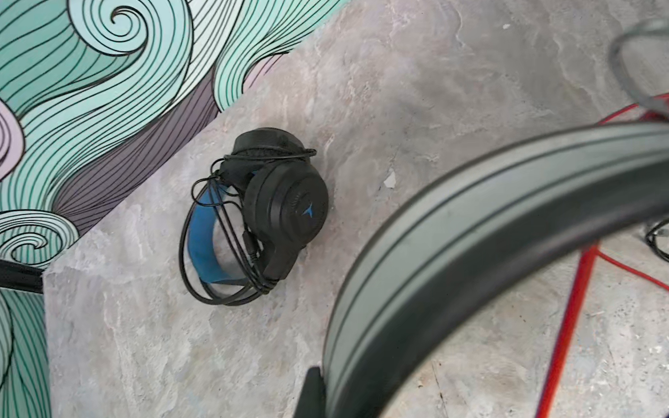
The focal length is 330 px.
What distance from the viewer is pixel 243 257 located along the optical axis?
378 mm

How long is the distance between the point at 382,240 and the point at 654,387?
33.4 centimetres

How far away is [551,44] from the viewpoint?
402 mm

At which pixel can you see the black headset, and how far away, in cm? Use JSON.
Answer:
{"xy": [257, 214], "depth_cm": 35.7}

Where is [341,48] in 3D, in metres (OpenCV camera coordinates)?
(0.011, -0.243, 0.529)

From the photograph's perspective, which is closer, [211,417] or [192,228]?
[211,417]

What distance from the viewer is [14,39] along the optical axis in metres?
0.397

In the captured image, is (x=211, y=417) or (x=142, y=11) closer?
(x=211, y=417)

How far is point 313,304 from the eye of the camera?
396 millimetres

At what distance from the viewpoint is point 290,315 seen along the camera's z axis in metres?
0.402

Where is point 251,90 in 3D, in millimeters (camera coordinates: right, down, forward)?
(-145, -191, 568)

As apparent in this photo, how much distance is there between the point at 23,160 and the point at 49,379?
308 millimetres

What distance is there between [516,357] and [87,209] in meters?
0.683

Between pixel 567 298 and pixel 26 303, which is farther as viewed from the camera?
pixel 26 303

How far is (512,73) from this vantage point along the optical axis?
407 millimetres

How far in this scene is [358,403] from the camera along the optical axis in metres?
0.065

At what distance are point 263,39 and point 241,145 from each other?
256 mm

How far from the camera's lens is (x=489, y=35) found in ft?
1.437
